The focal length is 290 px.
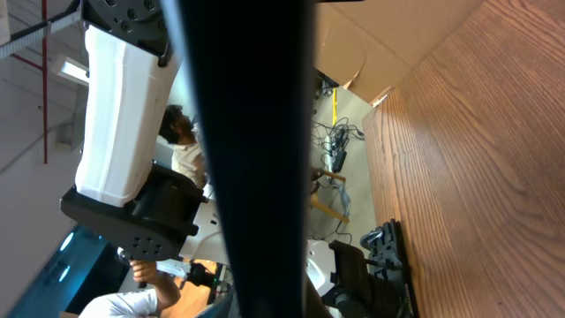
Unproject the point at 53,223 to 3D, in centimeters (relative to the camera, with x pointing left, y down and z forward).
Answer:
(293.3, 85.2, 366.9)

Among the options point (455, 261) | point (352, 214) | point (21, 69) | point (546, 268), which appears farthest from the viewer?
point (21, 69)

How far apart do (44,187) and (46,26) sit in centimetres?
215.3

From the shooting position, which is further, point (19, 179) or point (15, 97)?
point (19, 179)

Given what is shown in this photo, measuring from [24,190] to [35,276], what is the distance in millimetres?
1062

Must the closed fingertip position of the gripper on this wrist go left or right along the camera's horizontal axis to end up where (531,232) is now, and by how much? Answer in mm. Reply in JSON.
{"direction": "right", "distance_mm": 318}

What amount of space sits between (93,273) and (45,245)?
26.31 inches

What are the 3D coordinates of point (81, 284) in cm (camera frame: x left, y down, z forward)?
(254.2, 162.6, 363.4)

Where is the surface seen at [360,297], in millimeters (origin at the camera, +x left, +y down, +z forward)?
(-18, 31, 63)

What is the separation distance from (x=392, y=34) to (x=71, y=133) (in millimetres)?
4507

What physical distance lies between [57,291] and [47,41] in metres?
2.962

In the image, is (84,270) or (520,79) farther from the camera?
(84,270)

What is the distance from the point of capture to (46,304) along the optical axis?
3436mm

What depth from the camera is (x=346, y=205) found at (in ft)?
7.474

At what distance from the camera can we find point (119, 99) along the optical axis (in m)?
0.223

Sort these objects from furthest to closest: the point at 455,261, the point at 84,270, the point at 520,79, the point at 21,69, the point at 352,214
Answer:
the point at 84,270
the point at 21,69
the point at 352,214
the point at 520,79
the point at 455,261

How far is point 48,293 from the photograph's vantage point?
11.401 ft

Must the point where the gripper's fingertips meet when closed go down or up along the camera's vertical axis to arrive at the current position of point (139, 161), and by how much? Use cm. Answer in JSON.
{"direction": "up", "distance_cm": 3.2}

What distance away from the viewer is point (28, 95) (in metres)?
3.314

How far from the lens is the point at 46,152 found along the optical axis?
3731 mm

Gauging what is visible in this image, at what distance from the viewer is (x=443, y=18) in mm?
665

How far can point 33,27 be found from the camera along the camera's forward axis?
243.8 cm

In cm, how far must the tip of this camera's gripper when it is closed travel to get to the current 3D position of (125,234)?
27.8

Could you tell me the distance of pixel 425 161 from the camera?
0.574 meters

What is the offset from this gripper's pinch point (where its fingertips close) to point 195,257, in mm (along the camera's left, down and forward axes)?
(99, 83, 242)

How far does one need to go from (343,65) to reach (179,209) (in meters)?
0.611

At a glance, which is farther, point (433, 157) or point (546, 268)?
point (433, 157)
